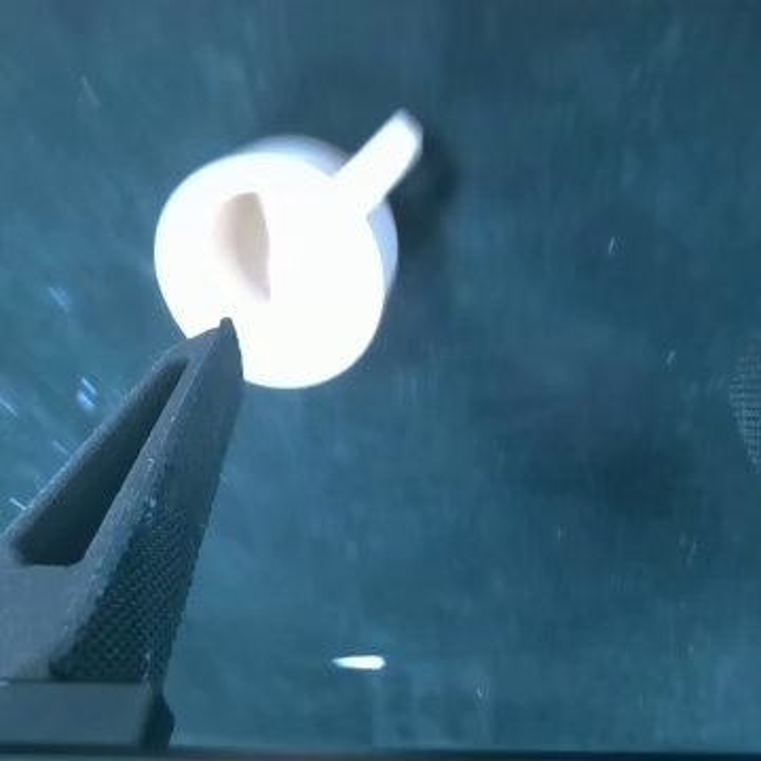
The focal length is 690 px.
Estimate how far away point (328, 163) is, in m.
0.171
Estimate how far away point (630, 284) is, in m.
0.197
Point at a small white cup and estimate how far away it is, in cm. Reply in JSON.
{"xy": [277, 258], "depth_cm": 19.7}
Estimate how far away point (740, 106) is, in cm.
17.2
